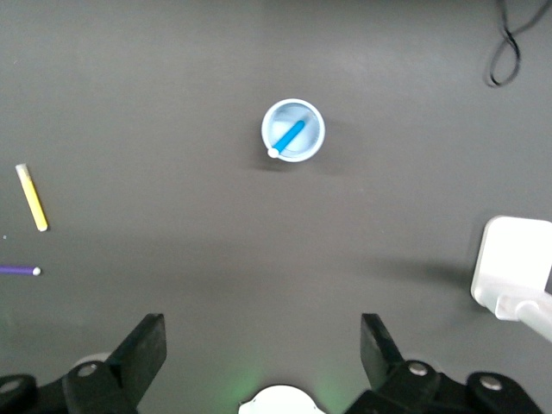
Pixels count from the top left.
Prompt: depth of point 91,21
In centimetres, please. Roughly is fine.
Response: 57 cm.

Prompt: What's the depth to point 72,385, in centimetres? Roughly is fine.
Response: 10 cm.

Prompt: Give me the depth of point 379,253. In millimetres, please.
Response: 620 mm.

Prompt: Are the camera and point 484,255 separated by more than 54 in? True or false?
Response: False.

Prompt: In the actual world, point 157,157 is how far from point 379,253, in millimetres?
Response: 449 mm.

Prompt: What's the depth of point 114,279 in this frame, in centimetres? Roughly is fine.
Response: 68 cm.

